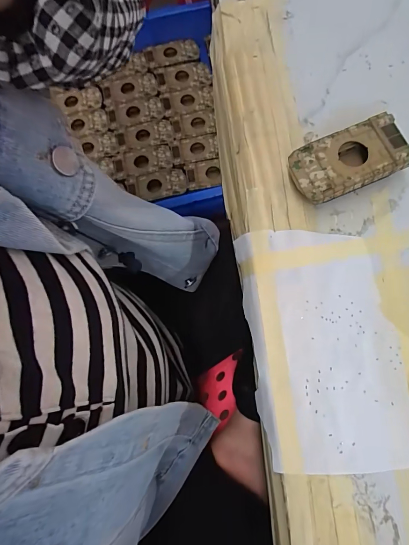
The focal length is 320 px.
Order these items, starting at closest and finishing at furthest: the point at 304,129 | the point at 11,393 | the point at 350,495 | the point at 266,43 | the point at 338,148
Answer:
the point at 11,393
the point at 350,495
the point at 338,148
the point at 304,129
the point at 266,43

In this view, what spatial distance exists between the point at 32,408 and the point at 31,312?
1.88 inches

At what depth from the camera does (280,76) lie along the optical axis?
12.30 inches

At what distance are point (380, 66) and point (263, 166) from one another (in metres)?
0.16

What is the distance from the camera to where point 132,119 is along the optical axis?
1.996 ft

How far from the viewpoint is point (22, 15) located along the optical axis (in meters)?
0.15

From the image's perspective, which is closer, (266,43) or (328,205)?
(328,205)

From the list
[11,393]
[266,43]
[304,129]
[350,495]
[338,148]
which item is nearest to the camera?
[11,393]

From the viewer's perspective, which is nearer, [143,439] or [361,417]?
[361,417]

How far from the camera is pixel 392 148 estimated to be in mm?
240

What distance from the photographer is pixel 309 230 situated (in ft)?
0.86

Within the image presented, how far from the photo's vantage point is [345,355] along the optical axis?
229mm

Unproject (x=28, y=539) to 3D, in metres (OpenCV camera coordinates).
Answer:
(-0.078, 0.125, 0.170)

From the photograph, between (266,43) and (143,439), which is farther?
(266,43)

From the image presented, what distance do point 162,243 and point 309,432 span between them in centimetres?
19.8

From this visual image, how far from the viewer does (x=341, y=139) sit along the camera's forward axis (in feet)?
0.83

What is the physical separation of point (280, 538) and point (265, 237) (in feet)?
0.72

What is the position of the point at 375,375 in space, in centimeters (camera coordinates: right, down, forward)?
(13.1, 7.8, 22.1)

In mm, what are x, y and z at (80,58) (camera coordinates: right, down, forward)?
(-50, -94, 156)

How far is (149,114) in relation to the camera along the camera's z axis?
0.61 metres

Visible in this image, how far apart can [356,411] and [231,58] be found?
0.35m

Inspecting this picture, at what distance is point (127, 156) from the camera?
59.6cm

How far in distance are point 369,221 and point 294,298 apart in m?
0.09
